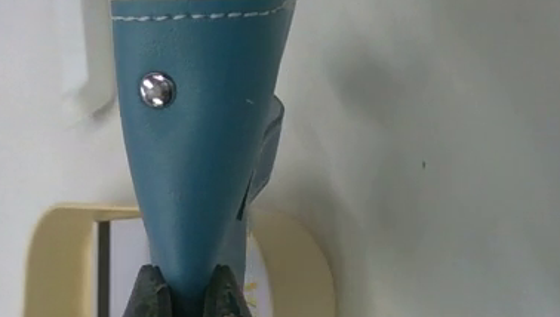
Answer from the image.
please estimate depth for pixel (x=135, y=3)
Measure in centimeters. roughly 11.0 centimeters
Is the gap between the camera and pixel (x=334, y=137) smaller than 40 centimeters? yep
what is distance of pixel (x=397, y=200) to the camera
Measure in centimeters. roughly 23.9 centimeters
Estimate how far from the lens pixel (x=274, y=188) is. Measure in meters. roughly 0.279 meters
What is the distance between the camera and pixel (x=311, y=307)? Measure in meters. roughly 0.241 meters
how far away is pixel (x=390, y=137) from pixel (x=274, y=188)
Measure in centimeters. roughly 5.9 centimeters
